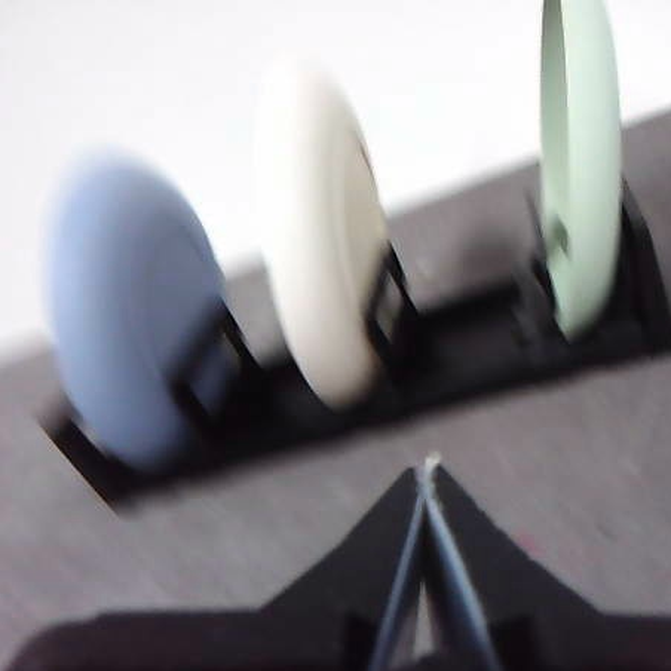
gripper lateral delta to the rack near (459,349) ... 0.02m right
the rack near (459,349) depth from viewpoint ... 0.47m
